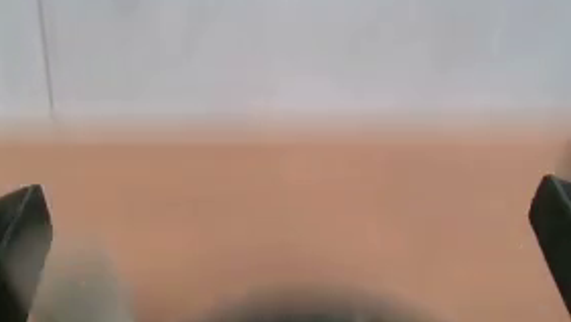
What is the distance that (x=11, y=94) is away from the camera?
647 millimetres

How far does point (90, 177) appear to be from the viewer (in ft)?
1.92

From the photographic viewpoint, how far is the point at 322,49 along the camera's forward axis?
69.3 centimetres

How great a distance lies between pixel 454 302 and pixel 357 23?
11.58 inches

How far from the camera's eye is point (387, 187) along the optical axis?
66.4 cm

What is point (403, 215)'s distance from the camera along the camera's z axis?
63.7 centimetres

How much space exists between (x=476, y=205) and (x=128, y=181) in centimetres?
31.3

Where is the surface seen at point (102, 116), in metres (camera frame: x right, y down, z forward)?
(-0.189, -0.045, 0.672)

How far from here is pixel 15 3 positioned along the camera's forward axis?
593 mm

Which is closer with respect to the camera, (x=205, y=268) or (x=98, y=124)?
(x=205, y=268)

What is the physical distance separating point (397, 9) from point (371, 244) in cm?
24.3

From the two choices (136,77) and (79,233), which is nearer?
(79,233)

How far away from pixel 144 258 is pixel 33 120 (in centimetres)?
21.8

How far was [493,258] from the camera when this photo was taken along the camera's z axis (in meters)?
0.60

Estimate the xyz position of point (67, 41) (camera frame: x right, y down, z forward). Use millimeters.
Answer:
(-208, -113, 628)

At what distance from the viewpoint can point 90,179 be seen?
0.58 m

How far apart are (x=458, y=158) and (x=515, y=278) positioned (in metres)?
0.12

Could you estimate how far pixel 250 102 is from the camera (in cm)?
71.3

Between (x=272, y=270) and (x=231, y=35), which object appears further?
(x=231, y=35)

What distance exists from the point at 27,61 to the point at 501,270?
482 millimetres

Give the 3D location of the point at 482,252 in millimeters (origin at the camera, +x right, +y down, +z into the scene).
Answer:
(178, 84, 606)
